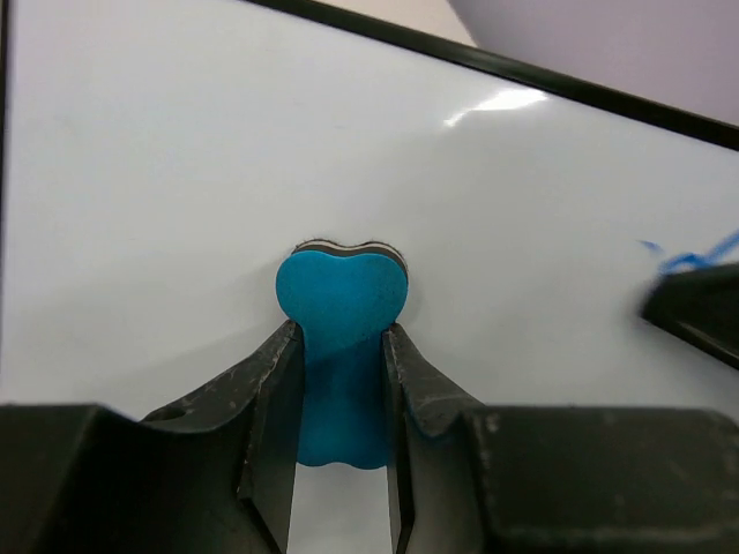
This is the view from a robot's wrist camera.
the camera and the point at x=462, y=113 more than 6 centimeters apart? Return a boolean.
true
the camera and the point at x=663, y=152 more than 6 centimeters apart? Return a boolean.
true
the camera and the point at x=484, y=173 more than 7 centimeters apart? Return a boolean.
true
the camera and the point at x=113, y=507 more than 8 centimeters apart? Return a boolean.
false
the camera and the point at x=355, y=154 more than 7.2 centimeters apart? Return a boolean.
true
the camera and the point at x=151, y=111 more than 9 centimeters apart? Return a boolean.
true
